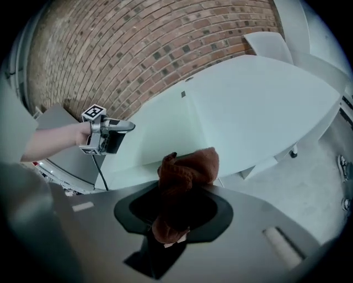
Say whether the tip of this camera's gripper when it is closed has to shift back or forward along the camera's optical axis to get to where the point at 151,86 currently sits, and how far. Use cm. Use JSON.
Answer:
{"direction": "forward", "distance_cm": 42.8}

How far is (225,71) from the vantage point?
0.967ft

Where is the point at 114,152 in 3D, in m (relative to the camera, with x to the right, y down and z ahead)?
(-0.215, 0.045, 0.254)

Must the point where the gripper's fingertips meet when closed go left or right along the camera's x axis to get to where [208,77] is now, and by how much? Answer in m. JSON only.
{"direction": "right", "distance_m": 0.170}

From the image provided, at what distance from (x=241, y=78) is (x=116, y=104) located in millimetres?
847

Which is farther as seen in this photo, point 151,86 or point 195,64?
point 151,86

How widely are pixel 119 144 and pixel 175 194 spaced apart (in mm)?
268

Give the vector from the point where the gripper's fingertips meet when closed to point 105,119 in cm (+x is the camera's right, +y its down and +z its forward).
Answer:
(-22.3, -12.0, 11.3)

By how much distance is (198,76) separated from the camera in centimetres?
40.2

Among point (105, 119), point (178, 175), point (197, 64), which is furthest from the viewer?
point (197, 64)

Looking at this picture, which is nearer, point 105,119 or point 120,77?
point 105,119

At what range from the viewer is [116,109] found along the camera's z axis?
63.1 centimetres

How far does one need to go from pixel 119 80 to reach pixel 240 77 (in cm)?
73.2

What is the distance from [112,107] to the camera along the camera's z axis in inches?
23.90

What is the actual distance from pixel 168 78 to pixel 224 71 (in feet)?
1.194

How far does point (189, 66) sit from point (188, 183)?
65.8 centimetres

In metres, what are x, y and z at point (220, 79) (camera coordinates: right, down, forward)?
(0.183, -0.250, 0.273)

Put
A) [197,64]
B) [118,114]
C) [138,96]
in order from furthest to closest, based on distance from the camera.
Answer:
[118,114], [138,96], [197,64]

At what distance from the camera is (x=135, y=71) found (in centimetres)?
44.4

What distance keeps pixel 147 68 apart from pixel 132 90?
0.643ft

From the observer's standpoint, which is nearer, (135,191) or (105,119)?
(135,191)

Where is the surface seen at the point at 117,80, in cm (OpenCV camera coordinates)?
(-42.9, -44.0, 45.9)

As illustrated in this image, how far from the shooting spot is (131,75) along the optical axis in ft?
1.501

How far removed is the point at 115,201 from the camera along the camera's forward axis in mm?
49

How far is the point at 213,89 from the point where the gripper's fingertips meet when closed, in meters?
0.301

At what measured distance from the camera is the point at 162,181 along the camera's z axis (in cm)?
8.0

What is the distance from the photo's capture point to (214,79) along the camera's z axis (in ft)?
0.956
